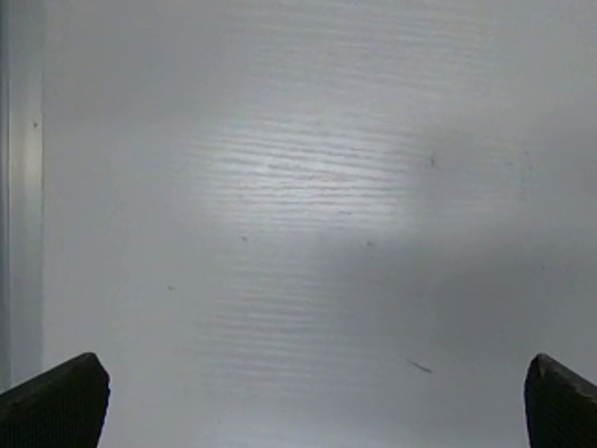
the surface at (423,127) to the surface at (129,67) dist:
0.13 m.
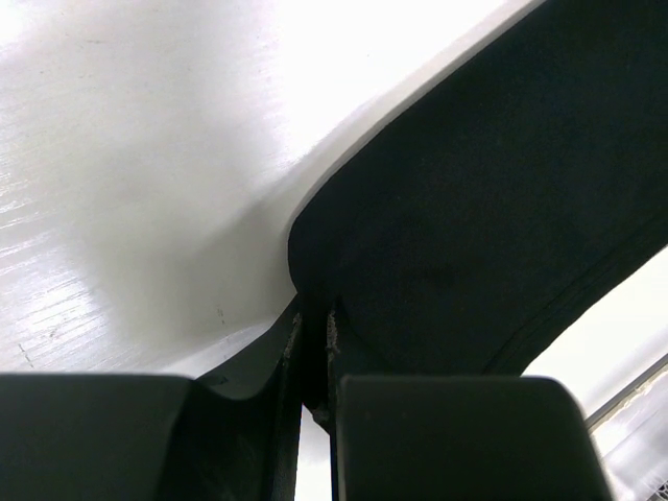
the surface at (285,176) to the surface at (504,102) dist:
0.09 m.
